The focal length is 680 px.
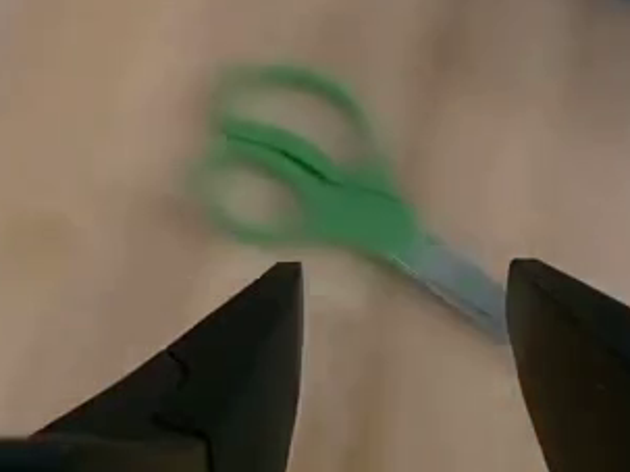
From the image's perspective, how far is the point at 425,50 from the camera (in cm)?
21.4

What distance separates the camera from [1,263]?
206mm

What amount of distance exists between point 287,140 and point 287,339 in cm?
12.6

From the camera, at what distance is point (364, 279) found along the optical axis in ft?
0.641

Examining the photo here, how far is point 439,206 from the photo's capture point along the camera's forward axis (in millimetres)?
199

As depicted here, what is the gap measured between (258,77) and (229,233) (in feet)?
0.170

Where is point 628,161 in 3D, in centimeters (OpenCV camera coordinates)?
(9.5, -2.2, 19.8)

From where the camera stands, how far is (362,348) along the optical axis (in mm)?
190

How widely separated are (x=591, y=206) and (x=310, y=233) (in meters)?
0.083

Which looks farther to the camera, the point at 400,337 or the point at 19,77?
the point at 19,77

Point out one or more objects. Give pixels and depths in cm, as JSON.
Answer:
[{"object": "green scissors", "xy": [327, 208], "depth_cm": 19.5}]

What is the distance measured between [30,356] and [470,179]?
0.135 m

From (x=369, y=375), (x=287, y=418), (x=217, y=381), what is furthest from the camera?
(x=369, y=375)

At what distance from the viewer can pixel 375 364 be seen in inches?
7.44

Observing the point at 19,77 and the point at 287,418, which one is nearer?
the point at 287,418

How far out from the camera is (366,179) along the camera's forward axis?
0.655 feet

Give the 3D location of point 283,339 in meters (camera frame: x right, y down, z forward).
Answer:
(-0.004, 0.013, 0.087)

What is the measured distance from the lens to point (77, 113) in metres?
0.218
